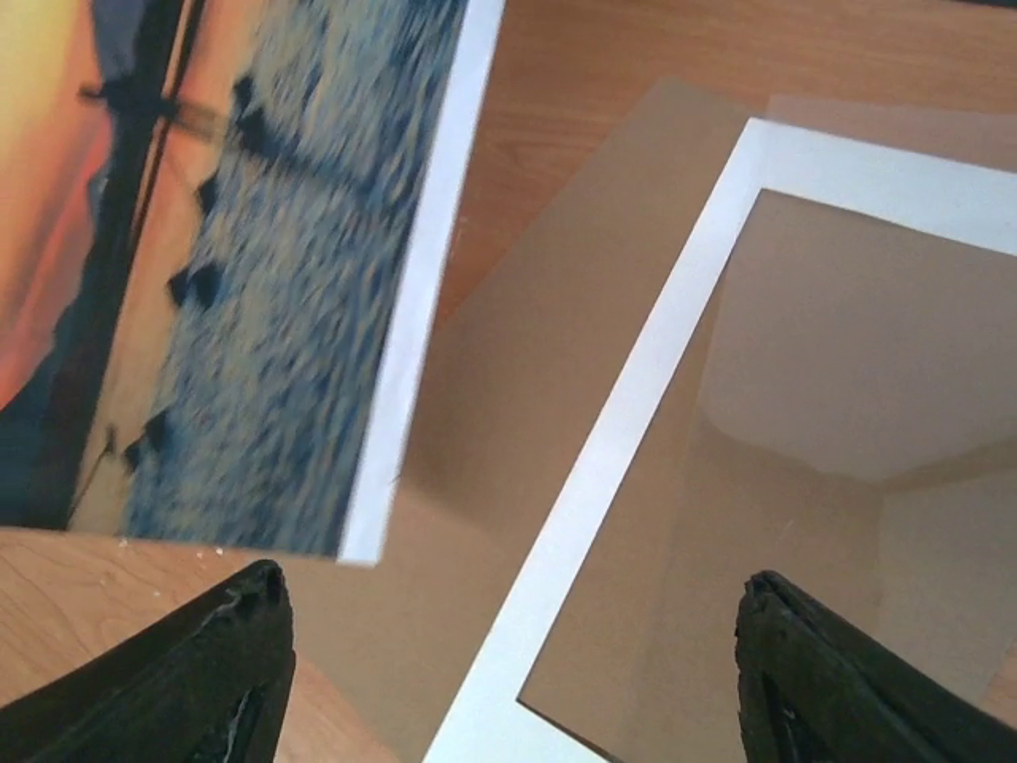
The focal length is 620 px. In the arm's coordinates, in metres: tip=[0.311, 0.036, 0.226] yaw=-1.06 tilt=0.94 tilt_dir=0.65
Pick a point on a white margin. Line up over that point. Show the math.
White margin: at (941, 197)
Spot straight below the gripper: (606, 646)
Error right in the image ≈ 0.197 m
Error up in the image ≈ 0.223 m
Image right, in the arm's axes = (cos(yaw), sin(yaw)) = (cos(-1.06), sin(-1.06)) = (0.489, -0.872)
Image up, in the arm's axes = (-sin(yaw), cos(yaw)) = (0.872, 0.489)
Move = error right × image right + error up × image up = 0.197 × (0.489, -0.872) + 0.223 × (0.872, 0.489) = (0.291, -0.063) m
New position = tip + move = (0.311, 0.036) + (0.291, -0.063) = (0.602, -0.027) m
Distance to move = √(0.291² + (-0.063)²) = 0.298 m
Lined up to begin with (within 0.02 m)? 0.298 ≥ 0.02, so no
